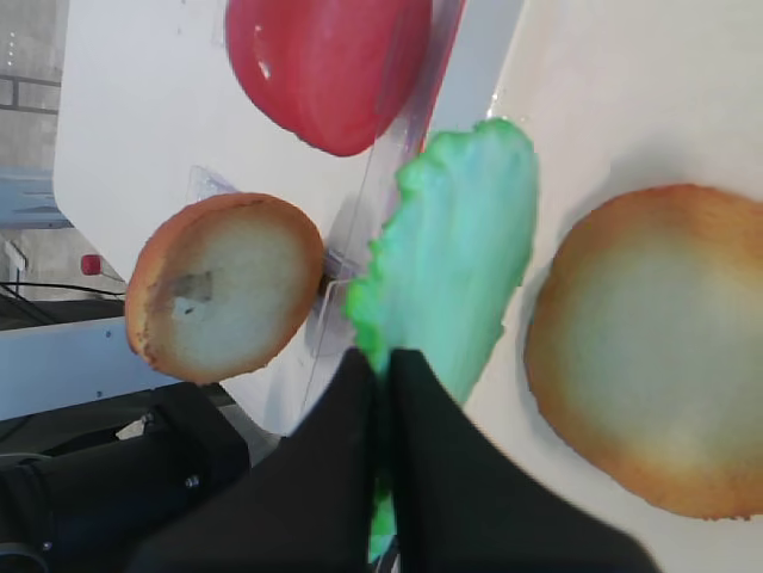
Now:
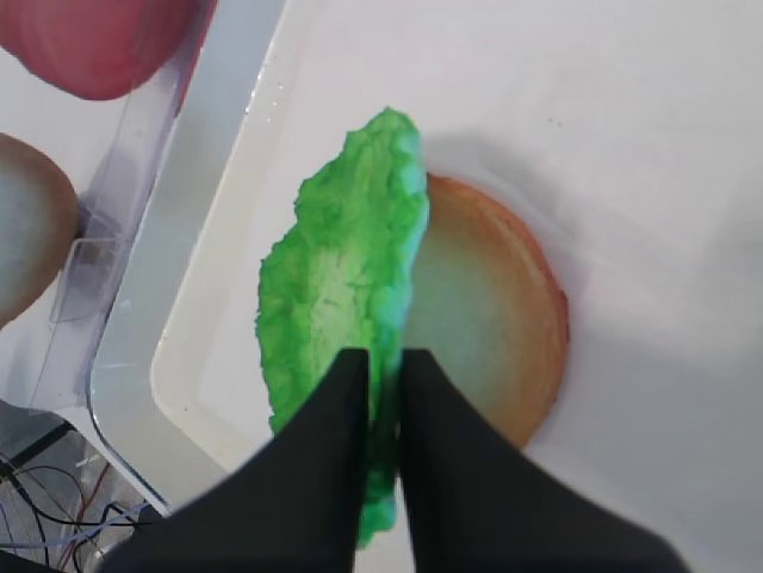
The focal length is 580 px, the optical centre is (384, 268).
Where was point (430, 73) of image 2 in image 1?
[686, 81]
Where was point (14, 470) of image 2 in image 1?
hidden
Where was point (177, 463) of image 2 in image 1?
hidden
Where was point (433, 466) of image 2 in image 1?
on the gripper
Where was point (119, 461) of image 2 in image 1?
hidden
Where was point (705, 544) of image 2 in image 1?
out of view
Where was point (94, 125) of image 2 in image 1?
[332, 179]
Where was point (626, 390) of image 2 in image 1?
out of view
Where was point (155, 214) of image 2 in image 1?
hidden
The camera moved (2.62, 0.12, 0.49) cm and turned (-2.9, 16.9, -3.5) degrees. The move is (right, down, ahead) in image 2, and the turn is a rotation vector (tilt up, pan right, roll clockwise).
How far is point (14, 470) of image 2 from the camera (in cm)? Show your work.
Same point in image 1: hidden, so can't triangulate
Estimated depth ≈ 140.9 cm
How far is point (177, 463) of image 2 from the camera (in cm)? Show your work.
Same point in image 1: hidden, so can't triangulate
Estimated depth ≈ 24.9 cm
